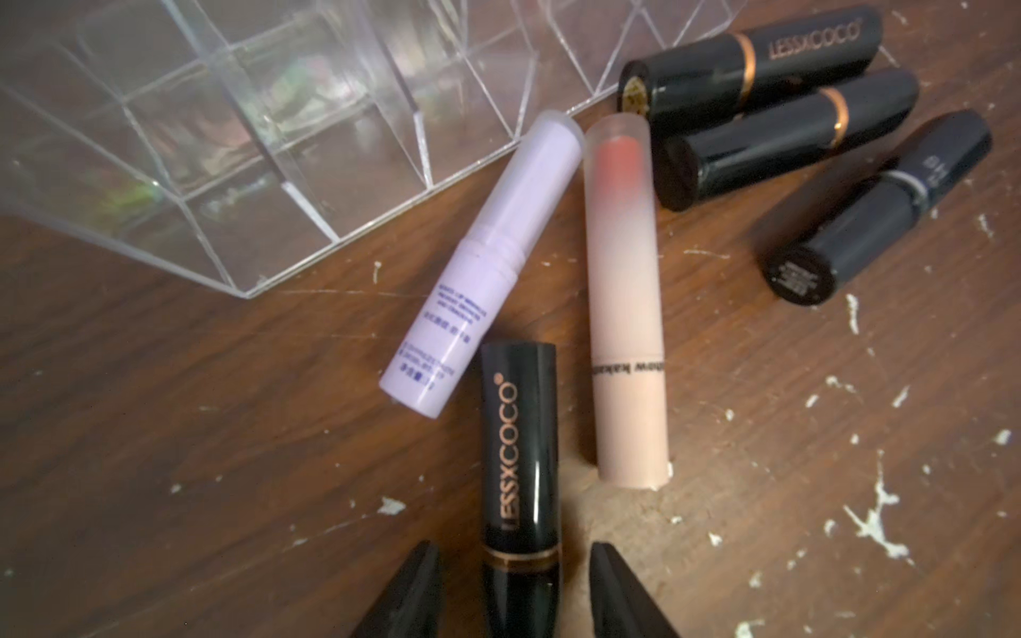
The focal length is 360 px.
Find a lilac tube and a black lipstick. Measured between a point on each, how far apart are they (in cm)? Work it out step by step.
Lilac tube: at (437, 349), depth ≈ 8.7 cm
Black lipstick: at (519, 364), depth ≈ 9.0 cm
Difference across the image ≈ 2.0 cm
Depth difference = 9.0 - 8.7 = 0.3 cm
Straight-line distance = √(difference across the image² + depth difference²) = √(2.0² + 0.3²) = 2.0 cm
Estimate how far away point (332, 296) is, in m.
0.10
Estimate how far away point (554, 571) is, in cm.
8.8
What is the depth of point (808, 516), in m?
0.12
